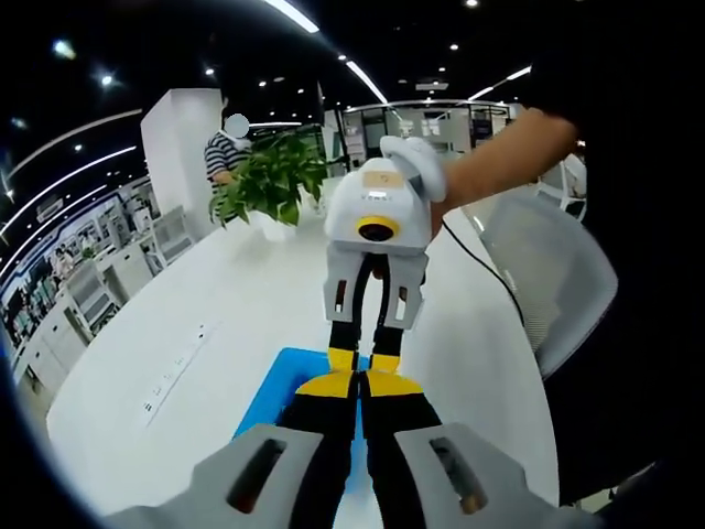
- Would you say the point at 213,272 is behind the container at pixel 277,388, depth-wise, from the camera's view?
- Yes
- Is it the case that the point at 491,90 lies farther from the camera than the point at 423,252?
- Yes
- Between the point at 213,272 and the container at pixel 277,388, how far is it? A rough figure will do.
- Approx. 54 centimetres
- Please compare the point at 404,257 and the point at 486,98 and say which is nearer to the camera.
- The point at 404,257
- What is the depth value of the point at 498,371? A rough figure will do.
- Approx. 24 centimetres
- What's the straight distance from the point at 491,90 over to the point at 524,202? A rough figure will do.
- Approx. 609 centimetres
